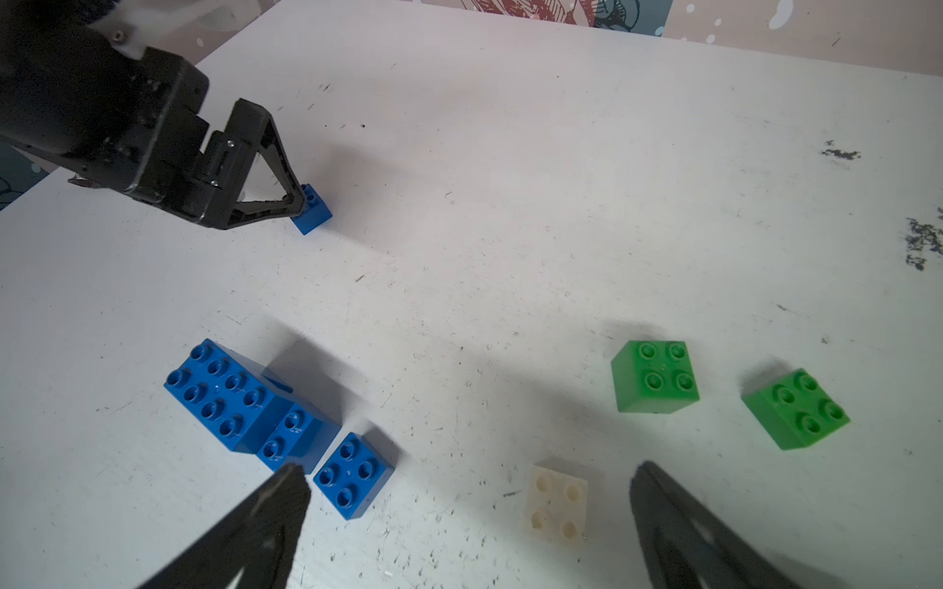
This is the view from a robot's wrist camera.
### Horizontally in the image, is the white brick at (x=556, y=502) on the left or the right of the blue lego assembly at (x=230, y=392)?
Right

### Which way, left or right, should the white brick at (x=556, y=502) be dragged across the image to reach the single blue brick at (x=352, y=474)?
Left

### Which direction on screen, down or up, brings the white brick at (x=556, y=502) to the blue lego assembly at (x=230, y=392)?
Up

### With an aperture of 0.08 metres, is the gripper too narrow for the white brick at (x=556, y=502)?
No

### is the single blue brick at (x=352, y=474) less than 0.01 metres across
No

